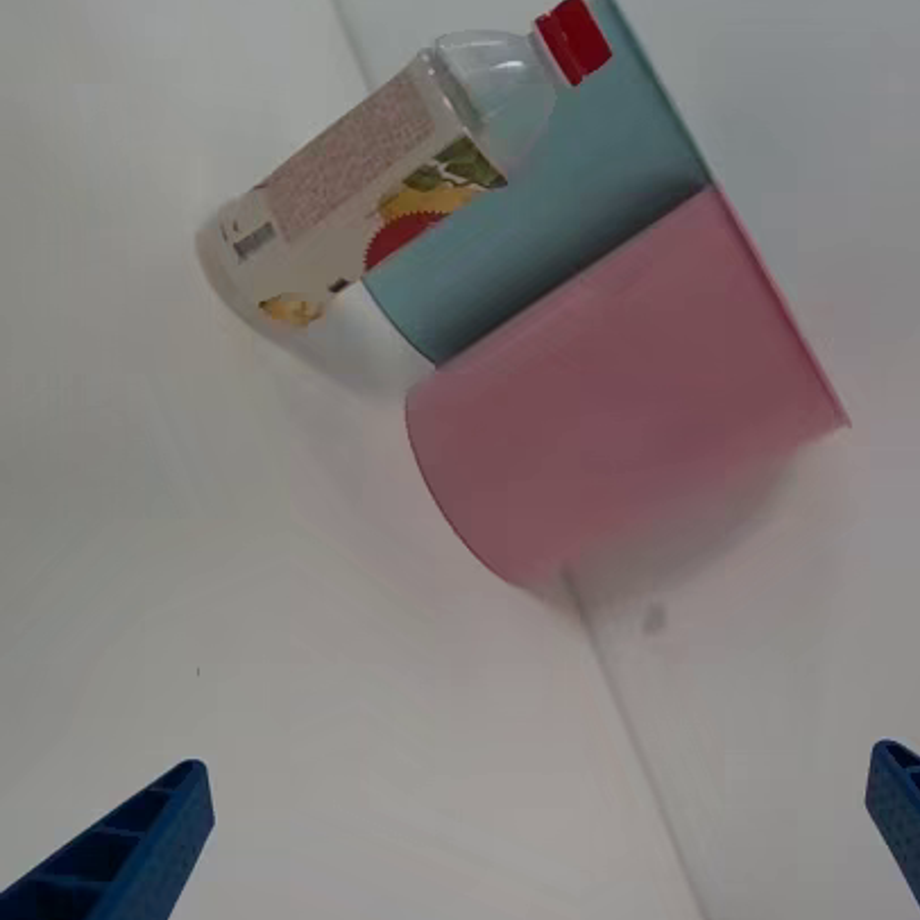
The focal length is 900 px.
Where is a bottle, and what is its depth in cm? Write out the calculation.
Position in the image: (454, 123)
Edges: (229, 300), (592, 17)
Size in the image = sqrt((592 - 229)^2 + (300 - 17)^2) = 460 px
True size ≈ 20.5 cm
Distance from the camera = focal length * true size / size in the image = 900 * 20.5 / 460 = 40.1 cm
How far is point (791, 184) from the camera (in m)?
0.62
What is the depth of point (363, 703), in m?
0.36
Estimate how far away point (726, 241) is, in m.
0.45
